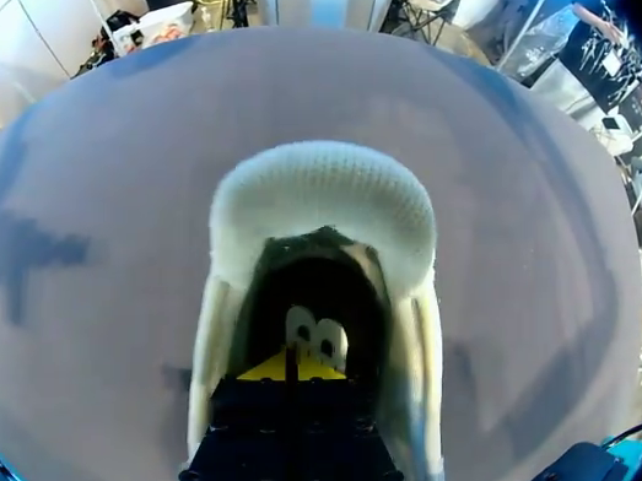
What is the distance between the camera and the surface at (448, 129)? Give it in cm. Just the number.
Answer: 20.3
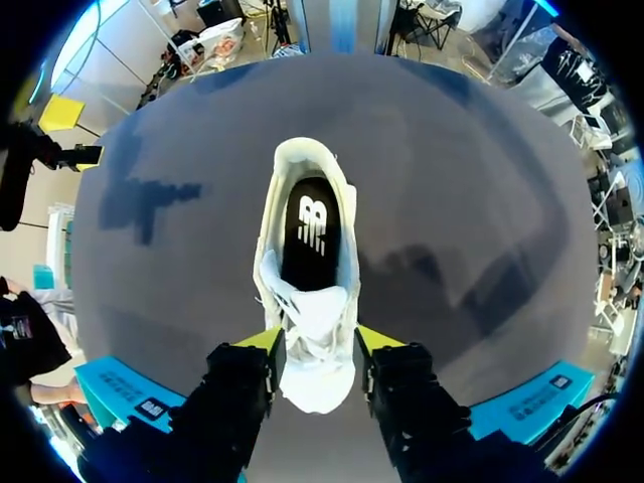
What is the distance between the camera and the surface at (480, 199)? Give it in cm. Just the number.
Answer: 24.1
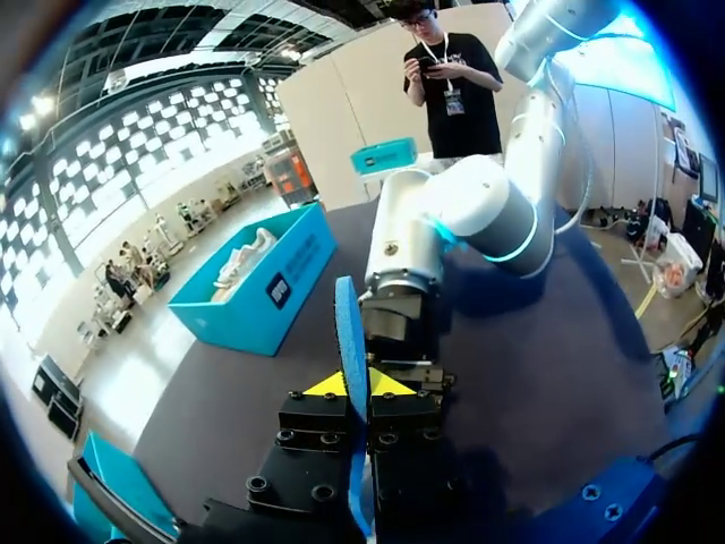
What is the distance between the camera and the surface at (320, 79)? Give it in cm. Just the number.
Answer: 165.5
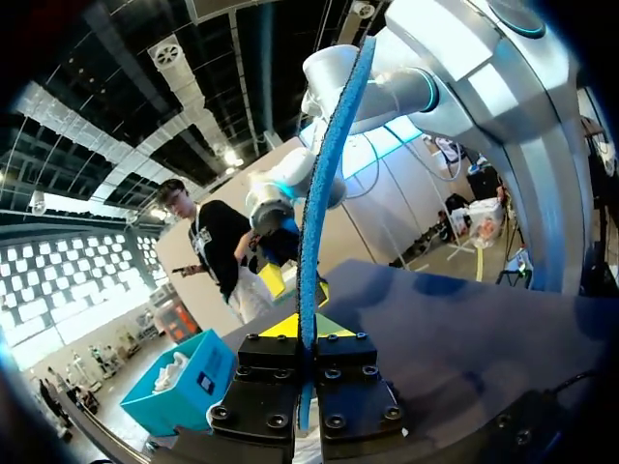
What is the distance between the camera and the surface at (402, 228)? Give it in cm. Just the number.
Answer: 234.4
